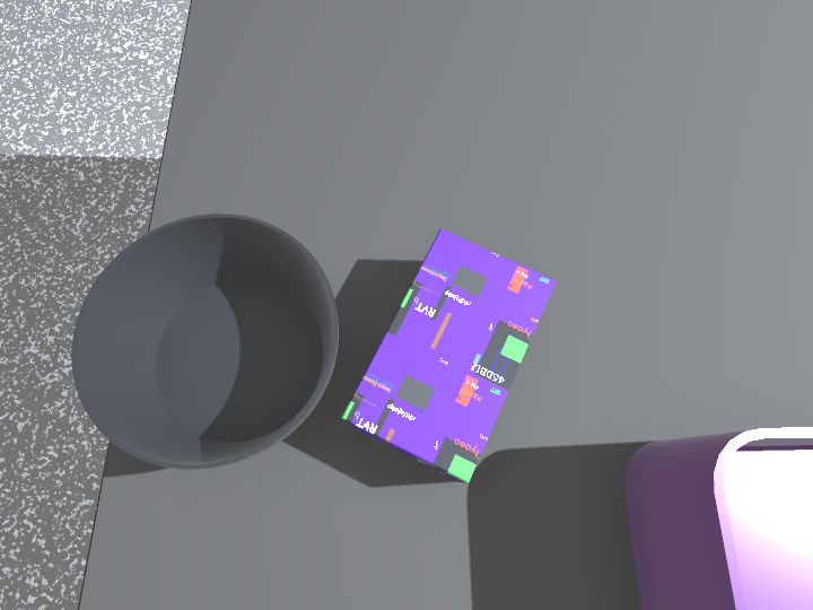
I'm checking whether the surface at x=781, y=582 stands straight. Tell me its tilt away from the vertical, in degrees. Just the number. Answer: 90
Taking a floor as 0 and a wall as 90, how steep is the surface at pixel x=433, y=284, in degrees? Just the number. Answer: 0
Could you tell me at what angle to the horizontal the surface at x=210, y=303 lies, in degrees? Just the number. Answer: 0
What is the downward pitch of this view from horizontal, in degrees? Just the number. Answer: 72
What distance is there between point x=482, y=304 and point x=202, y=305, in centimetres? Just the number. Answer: 18
